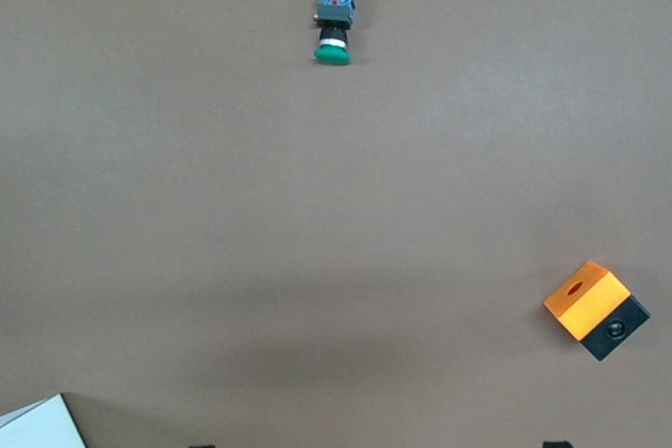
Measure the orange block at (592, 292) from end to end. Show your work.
Physical size ≈ 7.1 cm
Edge pixels: (560, 323), (613, 274)
Size in pixels = √((613 - 560)² + (323 - 274)²) = 72 px
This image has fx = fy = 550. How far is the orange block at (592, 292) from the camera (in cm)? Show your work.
Depth = focal length × physical size / size in pixels = 550 × 7.1 / 72 = 54.2 cm
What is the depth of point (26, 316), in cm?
64.9
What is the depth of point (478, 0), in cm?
58.9
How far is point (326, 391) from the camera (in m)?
0.653
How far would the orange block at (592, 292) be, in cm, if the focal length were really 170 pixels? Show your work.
Depth = focal length × physical size / size in pixels = 170 × 7.1 / 72 = 16.8 cm
